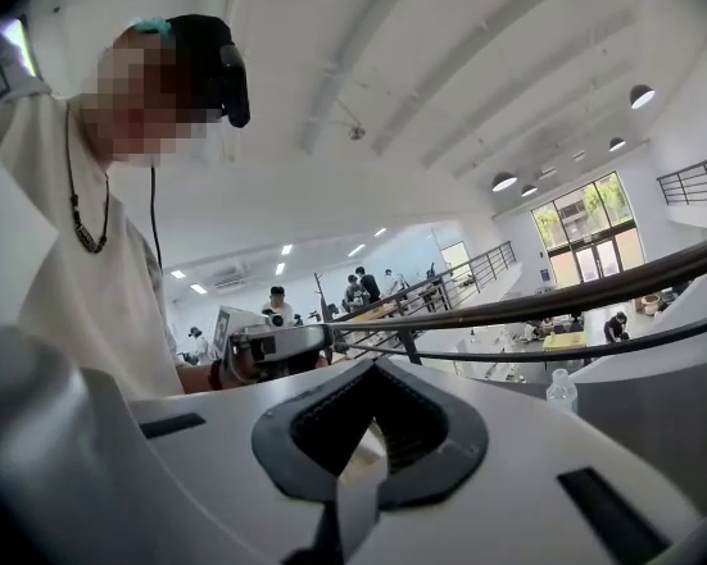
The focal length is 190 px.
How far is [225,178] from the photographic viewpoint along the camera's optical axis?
2083mm

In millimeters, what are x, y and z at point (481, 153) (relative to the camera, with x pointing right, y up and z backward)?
(3079, 3159, -3501)

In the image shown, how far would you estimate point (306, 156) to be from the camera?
103.91 inches

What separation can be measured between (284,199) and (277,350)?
8.612 feet

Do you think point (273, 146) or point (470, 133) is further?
point (470, 133)

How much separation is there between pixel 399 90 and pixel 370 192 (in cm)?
170.8

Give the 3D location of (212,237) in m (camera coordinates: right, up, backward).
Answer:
(-1.606, 0.474, -1.942)

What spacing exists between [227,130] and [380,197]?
8.099 ft

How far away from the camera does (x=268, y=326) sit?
269 mm

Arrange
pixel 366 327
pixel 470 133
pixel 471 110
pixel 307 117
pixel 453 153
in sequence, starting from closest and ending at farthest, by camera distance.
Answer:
pixel 366 327
pixel 307 117
pixel 471 110
pixel 470 133
pixel 453 153

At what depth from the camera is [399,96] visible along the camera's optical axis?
7.005 ft

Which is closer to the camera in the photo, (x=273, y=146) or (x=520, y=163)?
(x=273, y=146)

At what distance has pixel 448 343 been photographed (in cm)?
325.1

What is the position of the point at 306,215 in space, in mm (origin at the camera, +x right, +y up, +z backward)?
(-652, 888, -2507)

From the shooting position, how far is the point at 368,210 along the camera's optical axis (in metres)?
3.014

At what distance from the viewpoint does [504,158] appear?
142.45 inches

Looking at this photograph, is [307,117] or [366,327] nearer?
[366,327]

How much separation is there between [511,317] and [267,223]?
8.206ft

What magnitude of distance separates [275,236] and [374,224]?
4.967 ft

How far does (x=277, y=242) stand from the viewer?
2296 millimetres

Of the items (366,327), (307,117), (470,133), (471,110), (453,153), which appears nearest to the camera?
(366,327)

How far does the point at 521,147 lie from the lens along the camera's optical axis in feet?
10.435

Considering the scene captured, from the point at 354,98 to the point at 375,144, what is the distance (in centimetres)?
111.5
